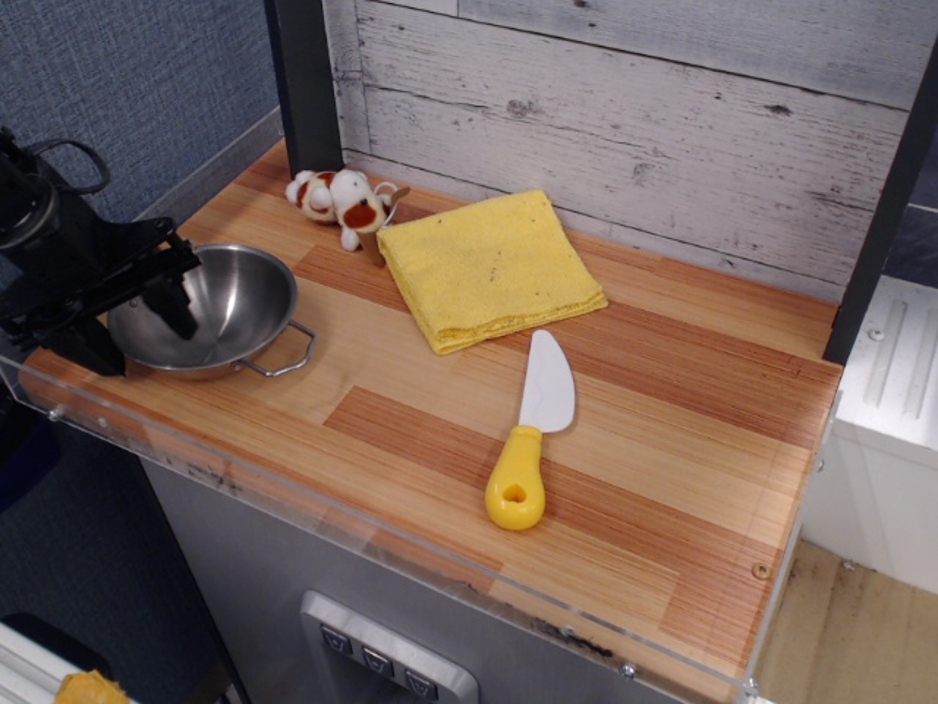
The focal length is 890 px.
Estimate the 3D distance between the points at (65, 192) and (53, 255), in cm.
3.6
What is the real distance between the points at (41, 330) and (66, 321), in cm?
1.2
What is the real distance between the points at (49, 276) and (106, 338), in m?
0.076
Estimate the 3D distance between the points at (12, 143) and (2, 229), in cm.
3.7
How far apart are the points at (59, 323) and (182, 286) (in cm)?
6.4
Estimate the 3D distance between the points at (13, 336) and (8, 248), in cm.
7.7
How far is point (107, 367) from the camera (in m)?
0.463
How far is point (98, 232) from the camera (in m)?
0.432
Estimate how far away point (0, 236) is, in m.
0.374
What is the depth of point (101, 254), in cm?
42.2
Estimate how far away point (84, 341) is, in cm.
44.5
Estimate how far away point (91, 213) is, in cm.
43.6
